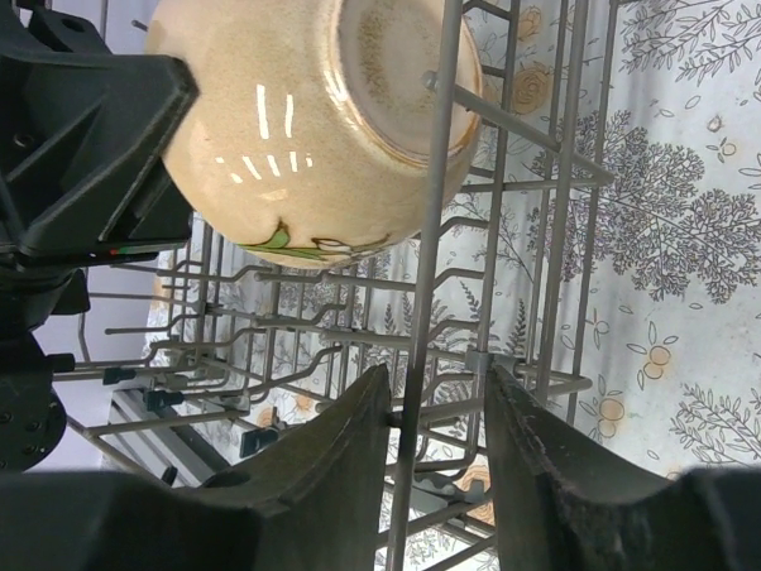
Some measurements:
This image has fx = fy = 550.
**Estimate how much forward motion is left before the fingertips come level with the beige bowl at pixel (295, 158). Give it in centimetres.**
Around 5.2 cm to go.

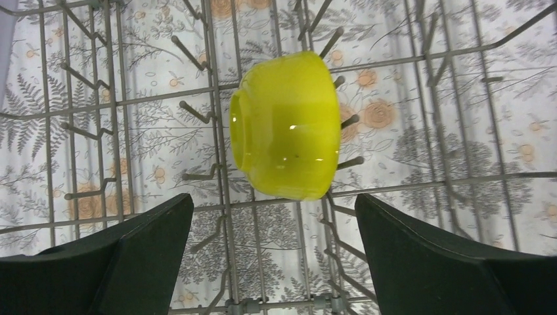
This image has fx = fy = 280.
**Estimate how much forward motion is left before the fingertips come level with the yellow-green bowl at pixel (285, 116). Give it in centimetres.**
Around 4.6 cm to go.

